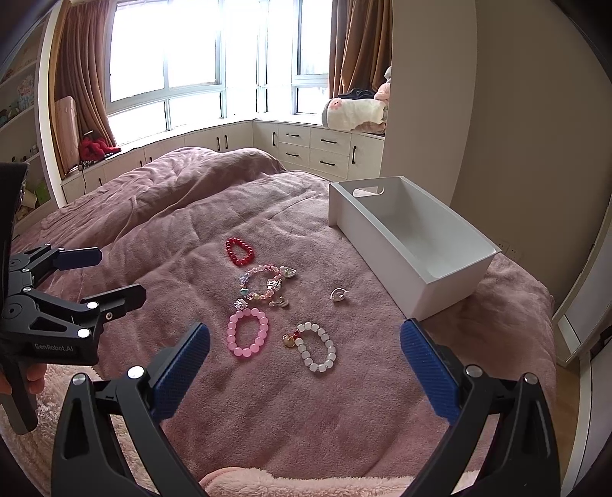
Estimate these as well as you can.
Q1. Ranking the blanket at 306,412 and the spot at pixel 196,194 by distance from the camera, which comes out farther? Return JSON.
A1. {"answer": "spot at pixel 196,194"}

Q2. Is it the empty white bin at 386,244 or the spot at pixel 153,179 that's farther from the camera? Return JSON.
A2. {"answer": "spot at pixel 153,179"}

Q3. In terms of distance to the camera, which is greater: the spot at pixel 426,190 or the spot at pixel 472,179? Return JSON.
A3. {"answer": "spot at pixel 426,190"}

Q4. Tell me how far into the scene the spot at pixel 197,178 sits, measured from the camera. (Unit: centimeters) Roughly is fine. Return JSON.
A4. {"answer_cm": 63}

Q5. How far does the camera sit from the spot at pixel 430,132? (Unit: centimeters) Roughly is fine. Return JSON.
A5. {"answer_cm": 80}

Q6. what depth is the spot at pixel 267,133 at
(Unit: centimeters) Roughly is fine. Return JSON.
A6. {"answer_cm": 187}

